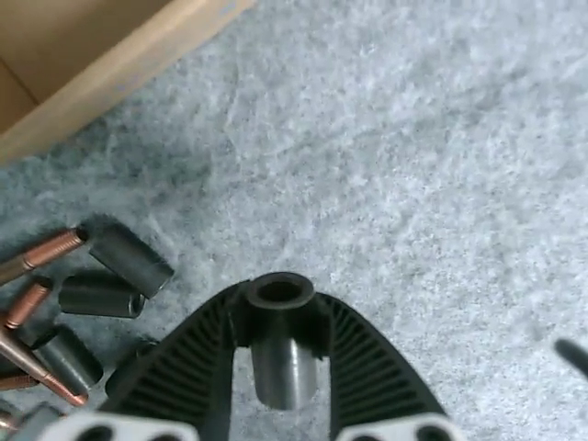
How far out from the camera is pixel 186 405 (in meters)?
0.081

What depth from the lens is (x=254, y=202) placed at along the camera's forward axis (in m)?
0.184

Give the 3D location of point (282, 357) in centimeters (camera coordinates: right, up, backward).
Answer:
(-0.7, -3.8, -11.5)

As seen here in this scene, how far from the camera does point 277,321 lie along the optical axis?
11.1 cm

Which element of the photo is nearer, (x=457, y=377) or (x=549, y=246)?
(x=549, y=246)

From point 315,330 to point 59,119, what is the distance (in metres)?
0.102

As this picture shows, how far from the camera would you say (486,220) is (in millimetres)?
186

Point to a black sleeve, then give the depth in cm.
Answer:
(280,372), 11.7 cm

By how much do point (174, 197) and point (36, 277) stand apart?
8.5cm

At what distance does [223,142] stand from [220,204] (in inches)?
1.09

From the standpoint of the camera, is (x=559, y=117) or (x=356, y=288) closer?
(x=559, y=117)

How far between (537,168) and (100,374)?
0.235 metres

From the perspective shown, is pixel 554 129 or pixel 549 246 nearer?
pixel 554 129

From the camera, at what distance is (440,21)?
0.155m

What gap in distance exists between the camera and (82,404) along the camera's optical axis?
0.233 metres

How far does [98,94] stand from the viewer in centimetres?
13.0

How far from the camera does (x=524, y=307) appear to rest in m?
0.204

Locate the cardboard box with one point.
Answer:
(93,55)

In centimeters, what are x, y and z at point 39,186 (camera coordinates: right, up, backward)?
(-11.9, 1.5, -18.5)
